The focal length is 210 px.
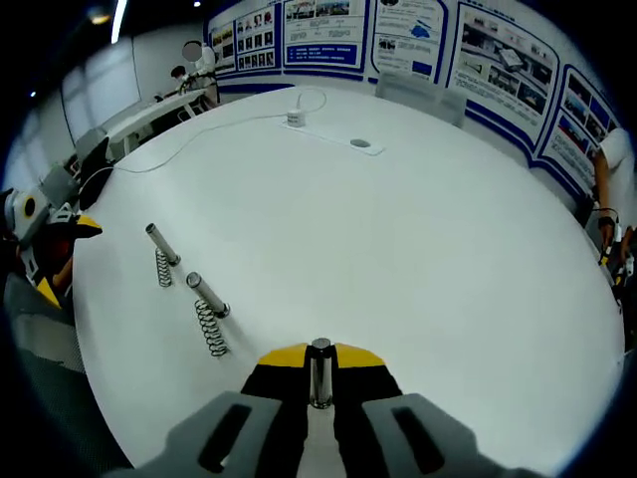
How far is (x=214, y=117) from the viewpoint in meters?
0.55

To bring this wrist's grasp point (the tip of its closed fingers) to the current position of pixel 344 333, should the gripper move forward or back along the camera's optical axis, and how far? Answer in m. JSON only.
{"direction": "forward", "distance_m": 0.036}

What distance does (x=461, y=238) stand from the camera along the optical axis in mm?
233

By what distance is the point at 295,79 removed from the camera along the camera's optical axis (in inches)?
82.35

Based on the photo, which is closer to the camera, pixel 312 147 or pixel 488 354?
pixel 488 354

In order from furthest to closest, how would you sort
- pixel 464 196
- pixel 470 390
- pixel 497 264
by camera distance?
pixel 464 196
pixel 497 264
pixel 470 390

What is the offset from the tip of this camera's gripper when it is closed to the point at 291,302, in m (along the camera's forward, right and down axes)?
(0.052, -0.032, -0.013)

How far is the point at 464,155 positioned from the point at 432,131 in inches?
5.68

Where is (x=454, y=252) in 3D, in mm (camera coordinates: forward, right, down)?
(219, 159, 7)

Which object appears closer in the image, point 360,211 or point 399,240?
point 399,240

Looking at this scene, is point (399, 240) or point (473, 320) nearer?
point (473, 320)

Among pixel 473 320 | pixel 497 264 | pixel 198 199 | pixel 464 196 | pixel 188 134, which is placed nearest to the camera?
pixel 473 320

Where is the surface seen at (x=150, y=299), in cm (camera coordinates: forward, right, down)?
(16.5, -18.5, 5.7)

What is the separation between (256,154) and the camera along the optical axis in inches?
13.49

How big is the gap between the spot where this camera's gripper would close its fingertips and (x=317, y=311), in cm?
4.9

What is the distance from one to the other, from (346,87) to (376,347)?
250.8cm

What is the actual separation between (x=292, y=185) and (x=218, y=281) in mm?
163

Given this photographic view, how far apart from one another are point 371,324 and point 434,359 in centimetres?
6.8

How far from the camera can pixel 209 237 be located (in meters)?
0.22

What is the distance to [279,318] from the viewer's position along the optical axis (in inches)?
6.61

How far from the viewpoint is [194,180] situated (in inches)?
11.61

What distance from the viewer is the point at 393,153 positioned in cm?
36.5

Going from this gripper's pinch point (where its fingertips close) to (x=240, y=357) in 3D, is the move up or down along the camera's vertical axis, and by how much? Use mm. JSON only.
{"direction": "down", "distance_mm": 28}

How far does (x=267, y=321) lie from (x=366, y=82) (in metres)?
2.38

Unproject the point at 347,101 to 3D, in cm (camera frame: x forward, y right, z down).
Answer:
(64.7, 9.4, -54.5)

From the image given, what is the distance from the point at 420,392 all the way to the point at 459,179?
37.3cm

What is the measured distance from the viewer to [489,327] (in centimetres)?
15.8
